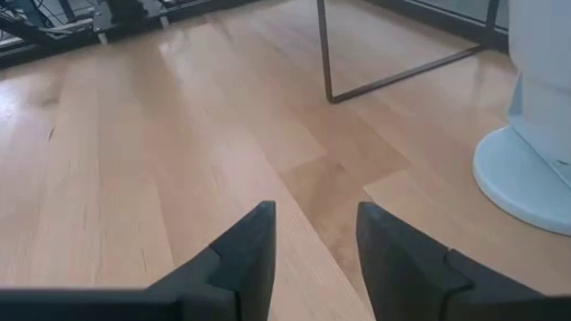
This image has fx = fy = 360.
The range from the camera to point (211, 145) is 332 mm.
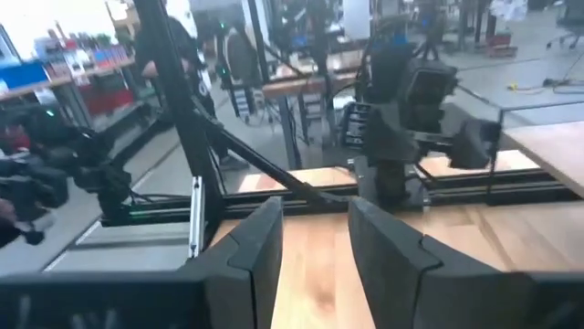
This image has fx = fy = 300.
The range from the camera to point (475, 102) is 3243 mm.
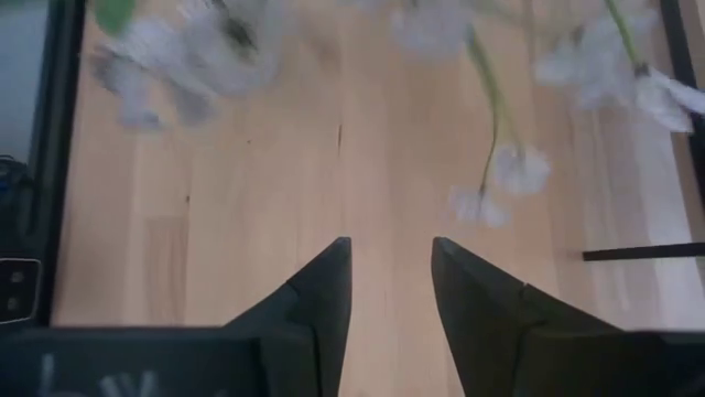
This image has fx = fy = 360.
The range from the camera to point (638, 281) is 415 mm.
